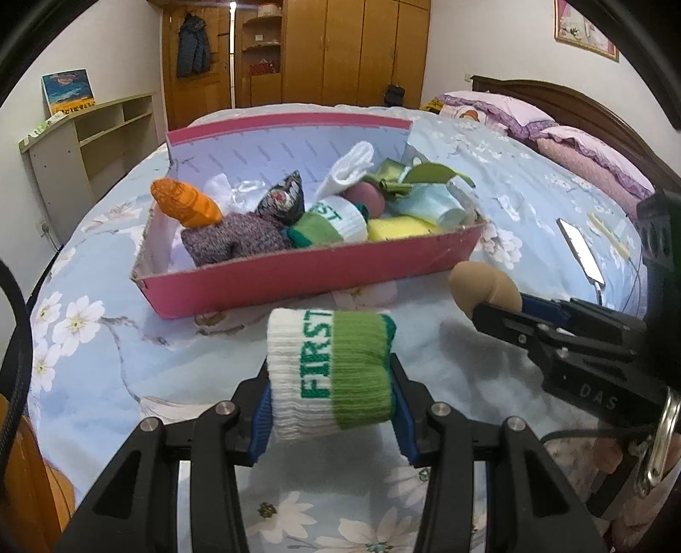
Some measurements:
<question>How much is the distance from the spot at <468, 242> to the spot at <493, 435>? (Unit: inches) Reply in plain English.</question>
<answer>Straight line: 6.9 inches.</answer>
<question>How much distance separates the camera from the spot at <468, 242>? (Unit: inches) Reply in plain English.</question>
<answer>8.2 inches from the camera.</answer>
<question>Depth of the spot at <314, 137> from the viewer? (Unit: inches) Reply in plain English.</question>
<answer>Roughly 10.3 inches.</answer>
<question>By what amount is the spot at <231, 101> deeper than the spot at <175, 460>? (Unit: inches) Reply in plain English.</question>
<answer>About 92.8 inches.</answer>
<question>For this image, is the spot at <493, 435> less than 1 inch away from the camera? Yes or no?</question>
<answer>no</answer>
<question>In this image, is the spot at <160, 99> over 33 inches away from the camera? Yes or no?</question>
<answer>yes</answer>
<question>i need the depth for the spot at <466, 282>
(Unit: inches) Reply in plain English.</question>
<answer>The depth is 6.0 inches.</answer>
